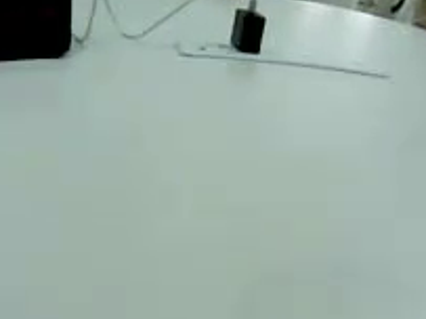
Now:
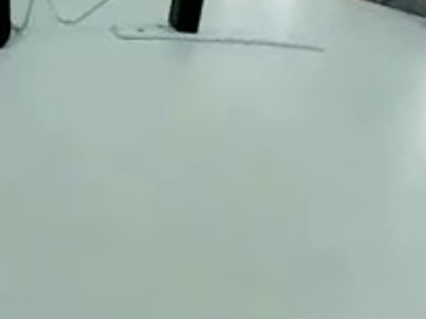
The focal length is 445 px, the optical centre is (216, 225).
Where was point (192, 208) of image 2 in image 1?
[229, 223]
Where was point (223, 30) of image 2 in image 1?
[285, 52]
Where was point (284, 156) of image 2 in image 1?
[332, 178]
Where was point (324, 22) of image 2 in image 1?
[389, 50]
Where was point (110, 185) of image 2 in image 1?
[149, 194]
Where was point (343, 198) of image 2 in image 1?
[389, 224]
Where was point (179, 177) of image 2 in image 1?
[221, 191]
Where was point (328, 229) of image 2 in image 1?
[369, 255]
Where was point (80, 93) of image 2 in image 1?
[133, 104]
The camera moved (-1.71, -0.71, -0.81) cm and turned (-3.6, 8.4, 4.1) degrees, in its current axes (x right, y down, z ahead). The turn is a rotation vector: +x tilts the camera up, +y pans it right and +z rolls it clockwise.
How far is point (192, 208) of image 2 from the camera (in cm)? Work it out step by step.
Match in image 1: (229, 223)
Lens distortion: small
With the camera's turn undone = (229, 223) rotated by (3.6, -8.4, -4.1) degrees = (162, 196)
Shift in x = 162 − 192 = -30 px
Pixels from centre = 162 − 216 = -54 px
Depth = (focal length × move right − pixels from centre × move ahead) / shift = (445 × (-1.71) − (-54) × (-0.81)) / (-30) = (-760.95 − 43.74) / (-30) = -804.69 / (-30) = 26.8 cm
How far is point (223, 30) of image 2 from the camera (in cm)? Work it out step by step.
Match in image 1: (285, 52)
Lens distortion: too large to triangulate
Depth ≈ 60.1 cm
